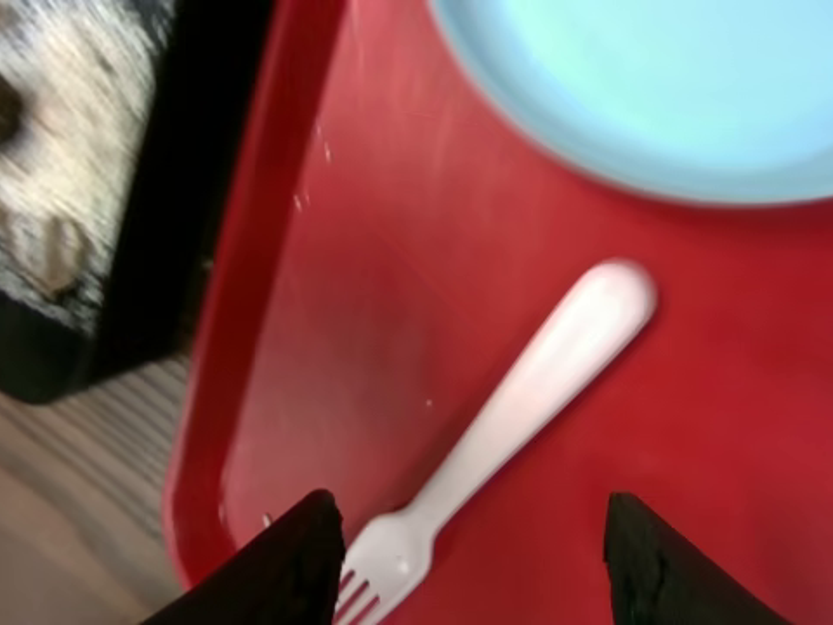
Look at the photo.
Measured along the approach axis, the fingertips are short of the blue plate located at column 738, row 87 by 3.8 inches.
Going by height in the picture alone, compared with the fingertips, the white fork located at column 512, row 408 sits higher.
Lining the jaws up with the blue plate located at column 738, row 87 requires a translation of 2.9 inches right and 2.5 inches up.
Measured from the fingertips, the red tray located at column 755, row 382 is 4.2 inches away.
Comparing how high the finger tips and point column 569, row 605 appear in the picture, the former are higher.
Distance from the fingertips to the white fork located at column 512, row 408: 3.1 inches.
